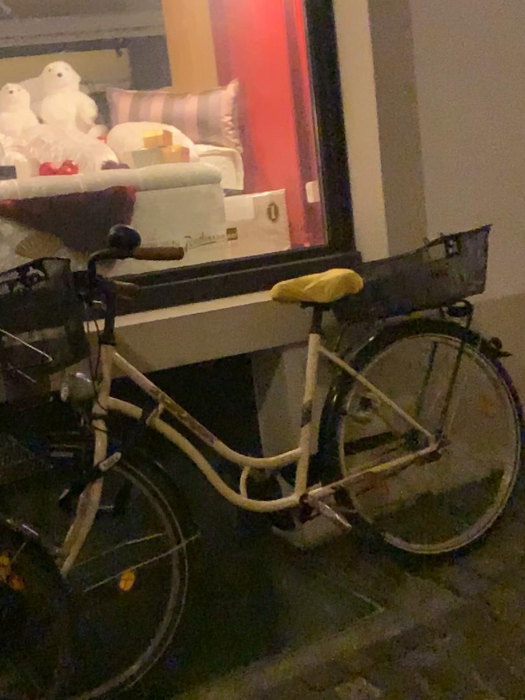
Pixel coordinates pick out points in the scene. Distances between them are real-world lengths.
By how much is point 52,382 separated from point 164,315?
2.03 ft

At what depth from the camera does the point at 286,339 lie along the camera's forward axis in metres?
3.04

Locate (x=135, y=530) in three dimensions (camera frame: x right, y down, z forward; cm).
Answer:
(-37, 53, 300)

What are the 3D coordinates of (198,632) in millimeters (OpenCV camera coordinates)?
(-177, 791, 2847)

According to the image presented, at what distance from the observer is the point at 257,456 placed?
317 centimetres

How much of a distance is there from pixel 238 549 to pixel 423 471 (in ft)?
2.15

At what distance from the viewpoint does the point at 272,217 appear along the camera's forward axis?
3.46 meters

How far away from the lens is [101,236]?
3.16 m

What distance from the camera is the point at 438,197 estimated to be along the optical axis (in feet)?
11.3

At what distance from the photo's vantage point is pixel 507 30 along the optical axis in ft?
11.6

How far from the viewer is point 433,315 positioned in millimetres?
3069

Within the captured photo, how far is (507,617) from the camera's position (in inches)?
105

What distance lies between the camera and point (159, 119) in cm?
327

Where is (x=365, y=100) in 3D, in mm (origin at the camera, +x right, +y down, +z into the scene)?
(318, -774, 3307)
